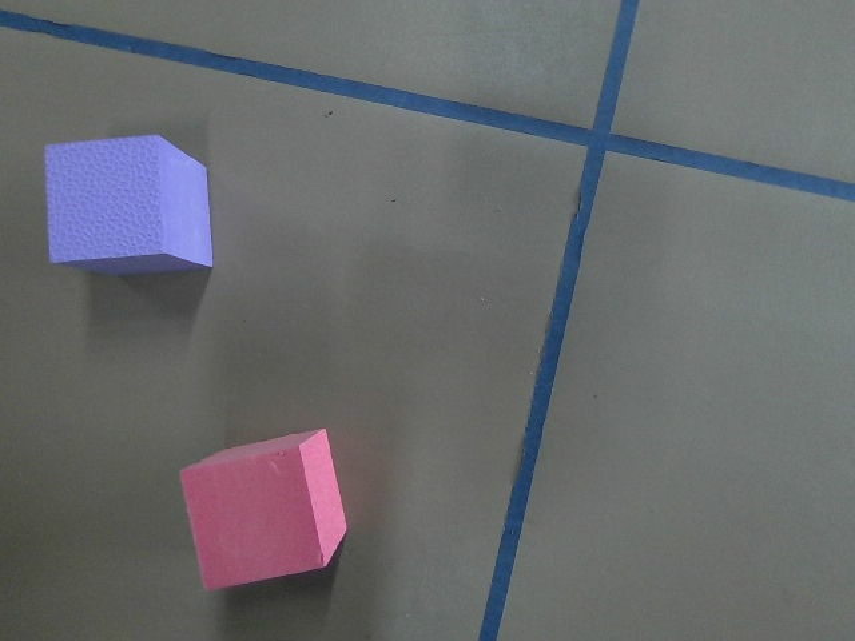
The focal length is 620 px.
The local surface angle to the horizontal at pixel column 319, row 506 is 88°.
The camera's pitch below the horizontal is 87°.
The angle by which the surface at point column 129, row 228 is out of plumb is 89°.
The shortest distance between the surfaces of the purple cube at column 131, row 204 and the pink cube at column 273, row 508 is 10.0 cm.
